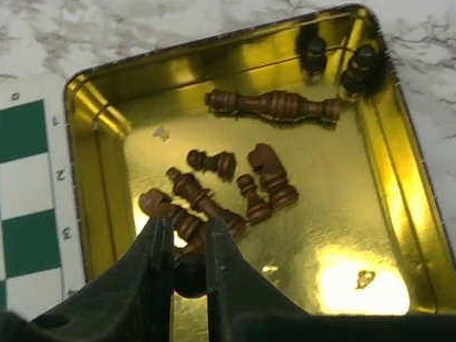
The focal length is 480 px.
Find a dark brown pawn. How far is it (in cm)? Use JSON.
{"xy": [220, 164], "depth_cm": 27.9}
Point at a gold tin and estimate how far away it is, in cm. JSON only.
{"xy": [351, 249], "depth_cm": 26.8}
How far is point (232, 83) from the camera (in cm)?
29.2
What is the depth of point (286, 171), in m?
0.283
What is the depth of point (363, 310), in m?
0.260
